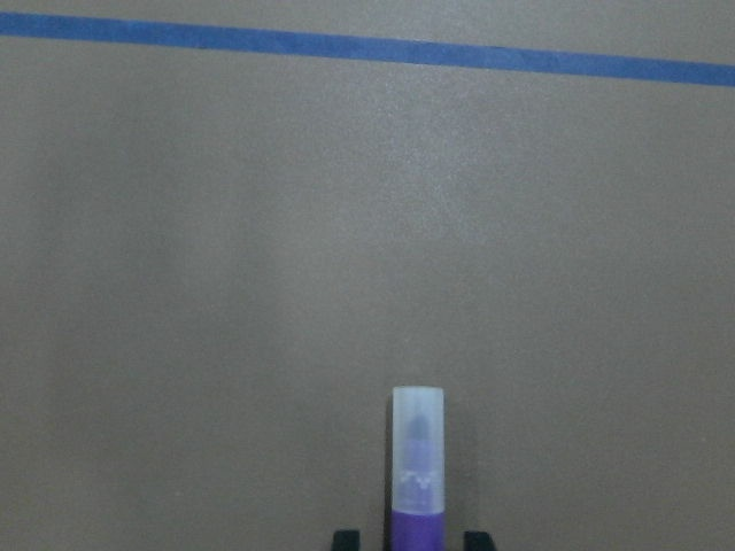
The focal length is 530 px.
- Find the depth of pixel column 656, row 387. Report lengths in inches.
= 7.1
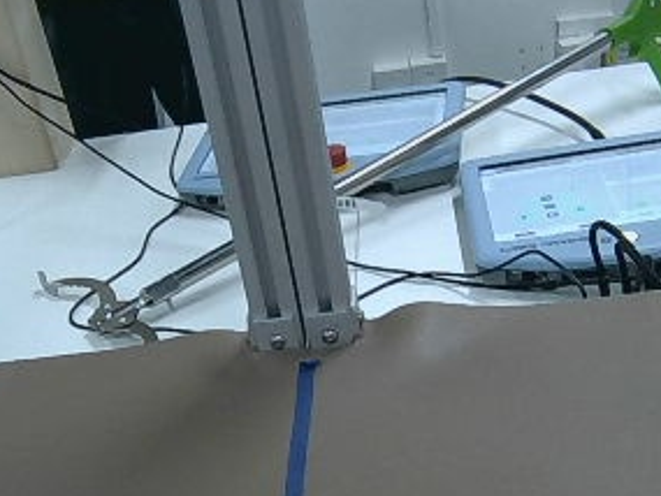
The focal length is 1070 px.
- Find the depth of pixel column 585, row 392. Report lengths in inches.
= 23.1
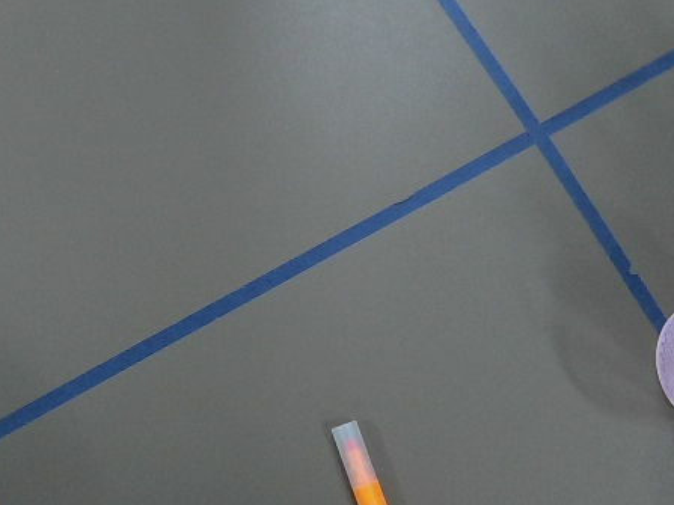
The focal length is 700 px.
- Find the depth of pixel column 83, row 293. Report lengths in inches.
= 16.6
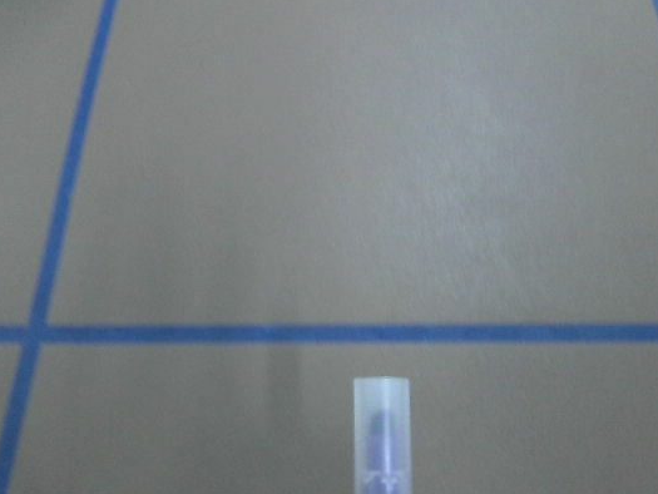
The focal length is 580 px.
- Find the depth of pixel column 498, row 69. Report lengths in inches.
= 14.4
